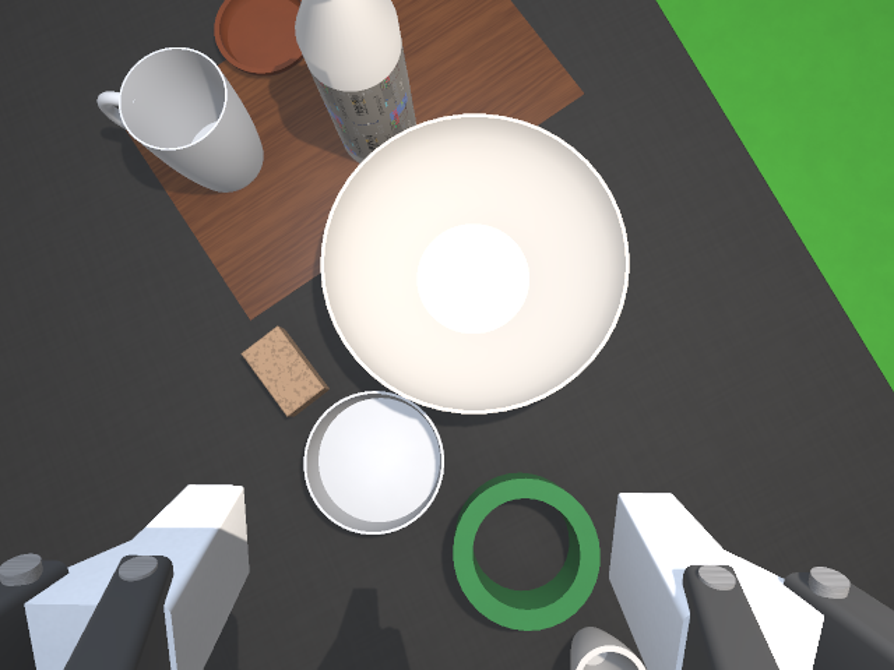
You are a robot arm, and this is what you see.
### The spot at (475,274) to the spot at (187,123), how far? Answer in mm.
273

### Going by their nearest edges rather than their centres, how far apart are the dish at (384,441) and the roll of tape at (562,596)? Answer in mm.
23

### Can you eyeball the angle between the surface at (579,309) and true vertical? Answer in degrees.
48

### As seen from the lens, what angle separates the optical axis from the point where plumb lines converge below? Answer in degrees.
8

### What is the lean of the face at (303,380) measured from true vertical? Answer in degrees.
90

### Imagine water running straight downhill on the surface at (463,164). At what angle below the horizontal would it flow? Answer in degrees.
42

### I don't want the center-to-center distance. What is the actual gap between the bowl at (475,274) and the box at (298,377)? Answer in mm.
52

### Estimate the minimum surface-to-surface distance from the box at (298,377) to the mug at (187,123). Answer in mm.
126

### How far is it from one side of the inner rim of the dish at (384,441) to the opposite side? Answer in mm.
102

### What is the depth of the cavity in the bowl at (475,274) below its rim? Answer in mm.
62

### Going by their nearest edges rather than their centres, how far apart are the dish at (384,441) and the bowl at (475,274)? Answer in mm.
15

